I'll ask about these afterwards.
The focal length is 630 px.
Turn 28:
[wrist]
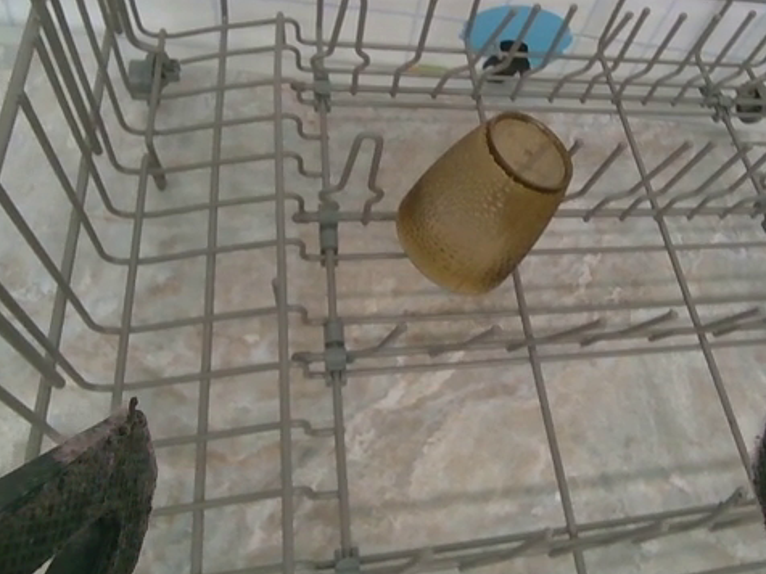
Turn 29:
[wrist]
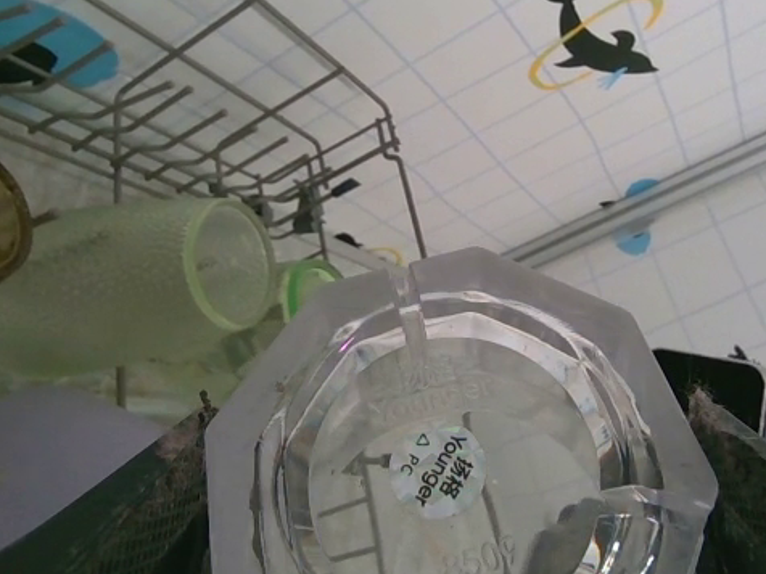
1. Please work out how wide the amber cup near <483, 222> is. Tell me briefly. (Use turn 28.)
About 0.067 m across.
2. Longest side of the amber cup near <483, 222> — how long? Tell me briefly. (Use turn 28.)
About 0.101 m, I think.
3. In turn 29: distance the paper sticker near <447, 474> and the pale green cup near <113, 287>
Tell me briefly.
Close to 0.205 m.
